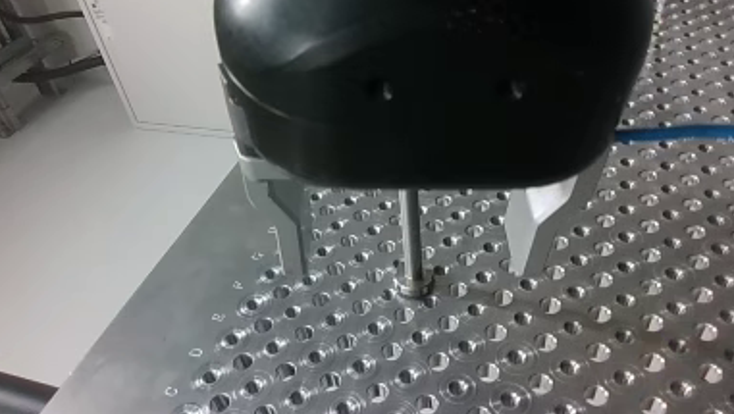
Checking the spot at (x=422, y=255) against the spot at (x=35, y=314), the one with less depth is the spot at (x=422, y=255).
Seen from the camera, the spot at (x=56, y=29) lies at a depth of 1.87m.
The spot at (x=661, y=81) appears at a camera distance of 0.38m.
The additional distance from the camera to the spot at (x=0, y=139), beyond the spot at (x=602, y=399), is 1.58m.
